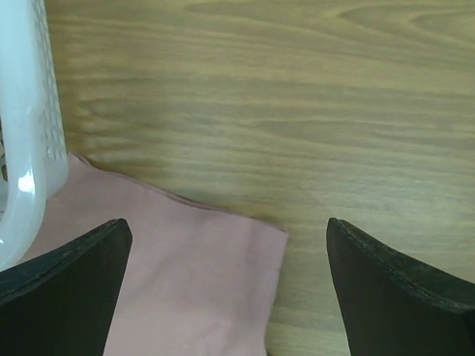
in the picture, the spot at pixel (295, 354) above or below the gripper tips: Below
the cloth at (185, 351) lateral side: Left
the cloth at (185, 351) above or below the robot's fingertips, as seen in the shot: Below
